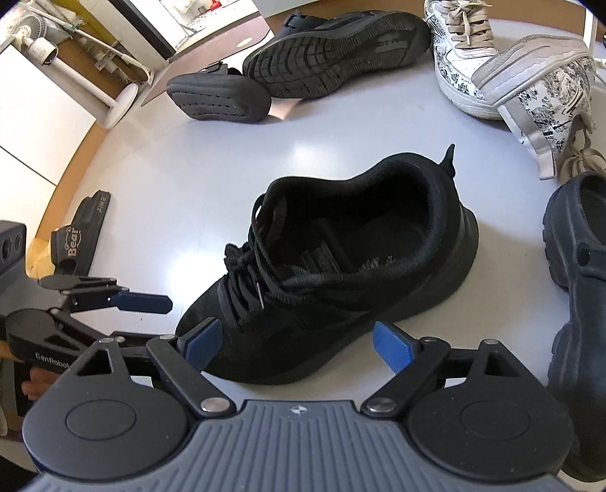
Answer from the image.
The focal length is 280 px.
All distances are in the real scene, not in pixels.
range the spot at (404,340) to the spot at (247,43):
0.91 metres
3D distance between the spot at (114,202) and the spot at (353,397):
0.68 metres
camera proximity the spot at (353,397) vs the spot at (114,202):
the spot at (353,397)
shallower of the spot at (302,213) and the spot at (231,36):
the spot at (302,213)
further back: the spot at (247,43) or the spot at (404,340):
the spot at (247,43)
